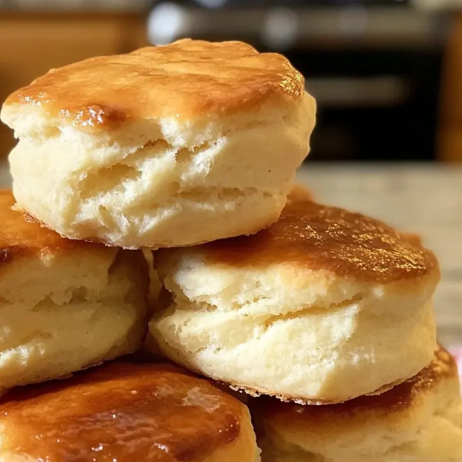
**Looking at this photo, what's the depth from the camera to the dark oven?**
264.8 cm

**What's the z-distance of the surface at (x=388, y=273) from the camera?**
98.9 cm

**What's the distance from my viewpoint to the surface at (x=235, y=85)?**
97.9 cm

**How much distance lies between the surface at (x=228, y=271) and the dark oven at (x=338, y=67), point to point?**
177.3 cm

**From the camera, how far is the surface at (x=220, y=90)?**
96.8 cm

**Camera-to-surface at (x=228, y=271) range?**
99.7 cm

